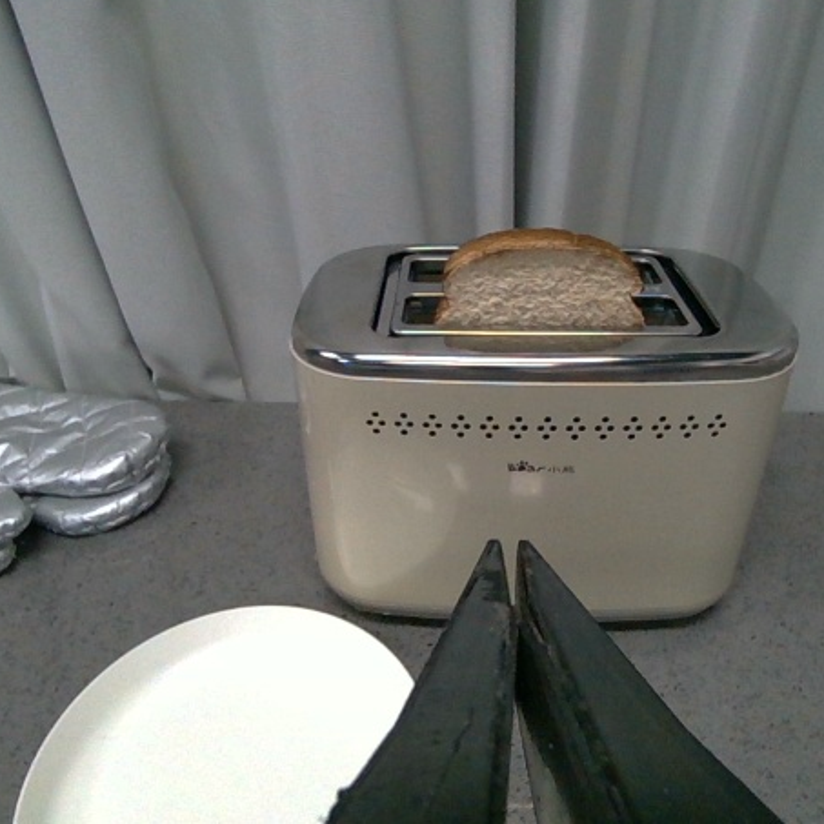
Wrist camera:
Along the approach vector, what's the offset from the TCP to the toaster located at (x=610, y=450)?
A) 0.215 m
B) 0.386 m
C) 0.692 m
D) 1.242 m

A

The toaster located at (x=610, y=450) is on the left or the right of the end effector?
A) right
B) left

A

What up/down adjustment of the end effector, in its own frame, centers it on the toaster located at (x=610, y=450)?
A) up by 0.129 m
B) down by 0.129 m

B

